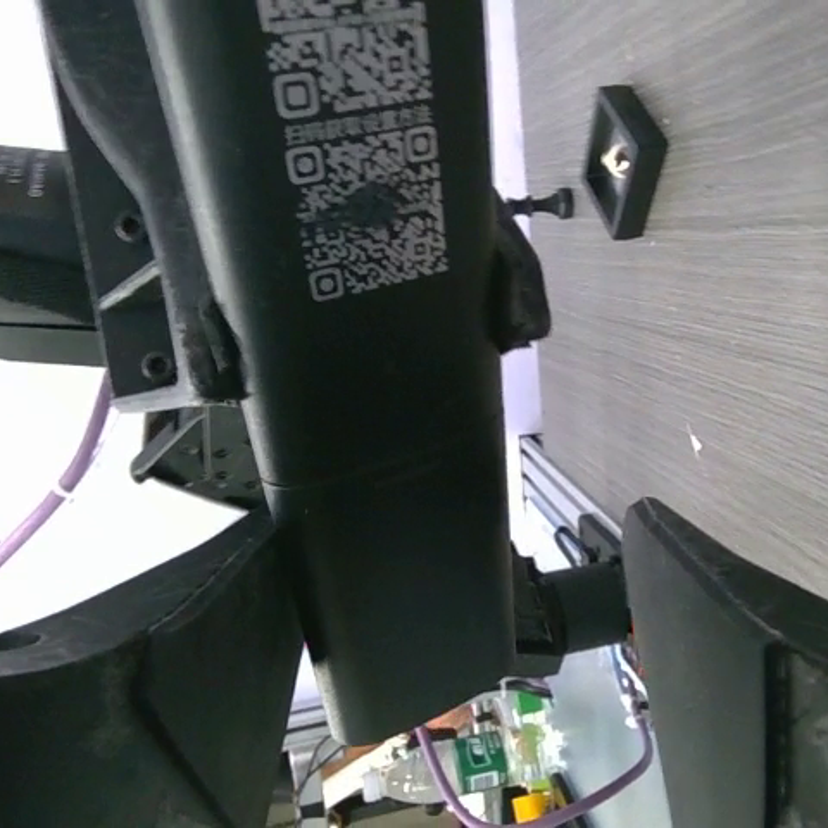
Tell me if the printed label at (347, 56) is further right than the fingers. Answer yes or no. no
